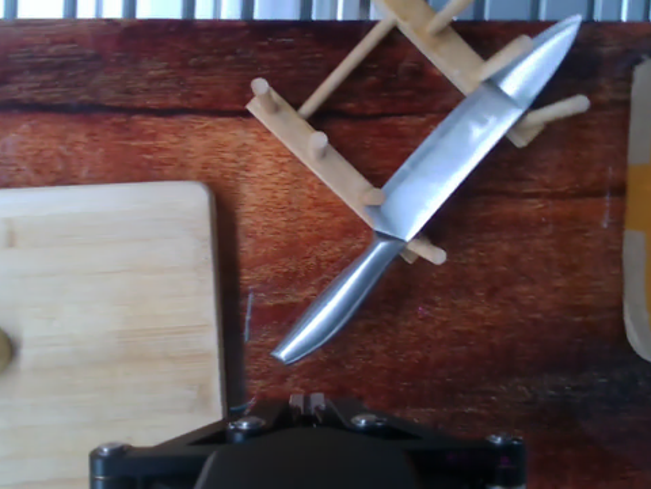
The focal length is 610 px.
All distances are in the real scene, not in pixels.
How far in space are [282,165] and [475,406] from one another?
0.222 metres

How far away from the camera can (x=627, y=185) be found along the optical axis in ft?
1.417

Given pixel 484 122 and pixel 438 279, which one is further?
pixel 438 279

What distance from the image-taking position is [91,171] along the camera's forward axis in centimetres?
42.3

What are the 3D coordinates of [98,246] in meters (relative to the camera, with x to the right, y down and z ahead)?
(-0.151, 0.001, 0.408)

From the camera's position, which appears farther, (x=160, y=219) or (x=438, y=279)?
(x=438, y=279)

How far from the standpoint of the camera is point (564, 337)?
445mm

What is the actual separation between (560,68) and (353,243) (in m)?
0.190

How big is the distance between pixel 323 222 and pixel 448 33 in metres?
0.152

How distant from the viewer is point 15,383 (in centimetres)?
41.2

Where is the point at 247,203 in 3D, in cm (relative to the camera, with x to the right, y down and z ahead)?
(-5.5, -2.9, 42.9)

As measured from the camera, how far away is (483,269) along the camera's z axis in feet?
1.440

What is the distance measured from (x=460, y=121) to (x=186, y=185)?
7.40 inches

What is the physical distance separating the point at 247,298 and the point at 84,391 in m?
0.125

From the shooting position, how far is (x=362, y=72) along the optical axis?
42.7 cm

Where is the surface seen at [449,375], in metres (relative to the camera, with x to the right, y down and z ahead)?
(0.089, 0.094, 0.443)

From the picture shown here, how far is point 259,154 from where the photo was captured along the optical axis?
0.427 m

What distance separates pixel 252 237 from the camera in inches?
16.96

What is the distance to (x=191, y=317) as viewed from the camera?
414mm

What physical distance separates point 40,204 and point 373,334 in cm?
24.3
